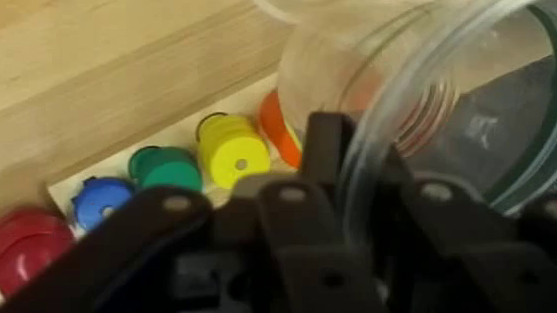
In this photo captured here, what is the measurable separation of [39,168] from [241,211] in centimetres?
32.5

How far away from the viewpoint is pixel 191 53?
42.3cm

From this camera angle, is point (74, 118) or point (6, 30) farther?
point (74, 118)

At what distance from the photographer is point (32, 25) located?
0.386 metres

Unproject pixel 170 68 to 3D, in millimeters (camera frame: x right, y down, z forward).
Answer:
(-64, -52, 423)

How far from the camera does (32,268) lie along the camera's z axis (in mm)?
408

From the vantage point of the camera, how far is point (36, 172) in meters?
0.427

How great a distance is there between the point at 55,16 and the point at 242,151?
0.127 meters

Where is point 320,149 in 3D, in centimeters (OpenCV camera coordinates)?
(0.9, -0.2, 15.4)

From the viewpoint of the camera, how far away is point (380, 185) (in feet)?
0.474

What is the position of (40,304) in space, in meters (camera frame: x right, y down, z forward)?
(-0.033, 0.020, 0.099)

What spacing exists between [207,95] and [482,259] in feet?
1.126

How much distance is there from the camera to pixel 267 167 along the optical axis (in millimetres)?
420

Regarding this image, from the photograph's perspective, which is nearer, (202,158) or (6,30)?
(6,30)

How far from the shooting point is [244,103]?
44.1cm

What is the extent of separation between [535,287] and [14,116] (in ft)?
1.181

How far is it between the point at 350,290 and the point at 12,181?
366 millimetres

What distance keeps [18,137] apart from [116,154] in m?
0.058

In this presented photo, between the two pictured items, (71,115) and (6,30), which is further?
(71,115)

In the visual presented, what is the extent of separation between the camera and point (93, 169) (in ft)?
1.425

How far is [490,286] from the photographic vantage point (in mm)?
101
